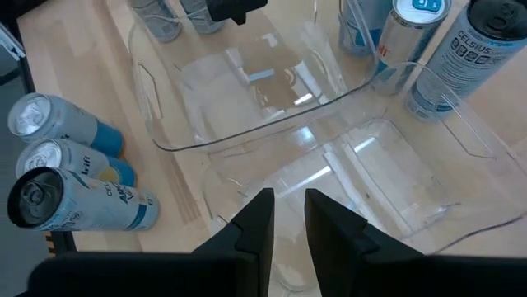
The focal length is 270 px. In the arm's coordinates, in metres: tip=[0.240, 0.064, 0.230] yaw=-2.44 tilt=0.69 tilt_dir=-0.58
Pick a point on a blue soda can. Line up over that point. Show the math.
Blue soda can: pixel (44, 116)
Spot straight below the gripper: (316, 219)
Offset right in the image ≈ -0.292 m
Offset up in the image ≈ 0.109 m
Image right, in the arm's axes = (cos(yaw), sin(yaw)) = (cos(-2.44), sin(-2.44)) = (-0.764, -0.645)
Image up, in the arm's axes = (-sin(yaw), cos(yaw)) = (0.645, -0.764)
Move = offset right · image right + offset up · image up = -0.292 · (-0.764, -0.645) + 0.109 · (0.645, -0.764) = (0.293, 0.105) m
Target = tip + move = (0.240, 0.064) + (0.293, 0.105) = (0.533, 0.169) m
Distance to move = √(0.293² + 0.105²) = 0.311 m
Already lined up (within 0.02 m)? 0.311 ≥ 0.02, so no
